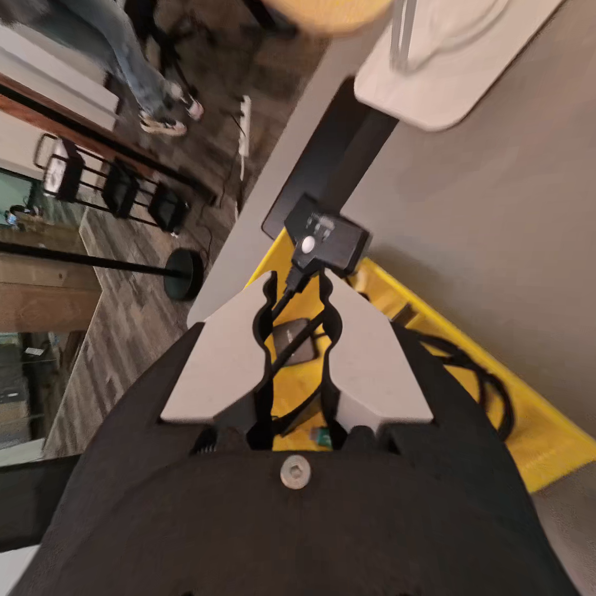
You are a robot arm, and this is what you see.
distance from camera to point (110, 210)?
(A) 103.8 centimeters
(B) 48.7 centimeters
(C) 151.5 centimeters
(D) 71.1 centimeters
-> (C)
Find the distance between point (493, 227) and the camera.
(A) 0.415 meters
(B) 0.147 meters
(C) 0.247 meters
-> (C)
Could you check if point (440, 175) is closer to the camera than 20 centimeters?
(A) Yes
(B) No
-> (B)
